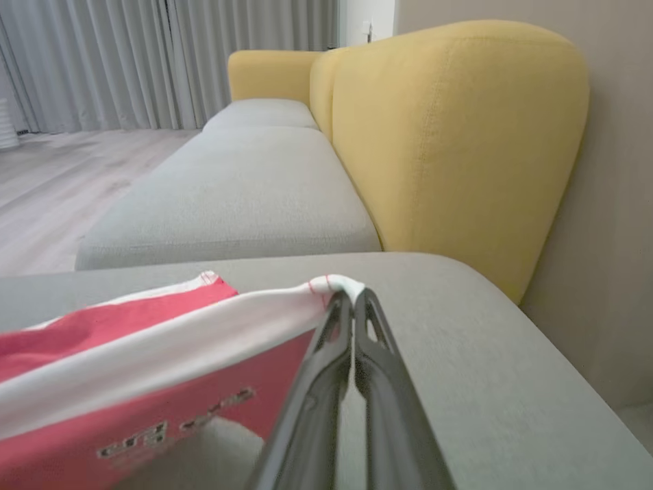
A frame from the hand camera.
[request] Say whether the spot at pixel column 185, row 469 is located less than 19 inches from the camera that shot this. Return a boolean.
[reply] true
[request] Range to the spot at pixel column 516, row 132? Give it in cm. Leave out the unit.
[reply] 52.2
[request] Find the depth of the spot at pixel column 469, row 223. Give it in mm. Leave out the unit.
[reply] 589
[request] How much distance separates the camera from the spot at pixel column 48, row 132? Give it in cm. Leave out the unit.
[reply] 335.1
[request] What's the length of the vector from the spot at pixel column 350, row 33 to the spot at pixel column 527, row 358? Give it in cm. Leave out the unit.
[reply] 293.4
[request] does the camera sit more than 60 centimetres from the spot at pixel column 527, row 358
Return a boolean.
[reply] false
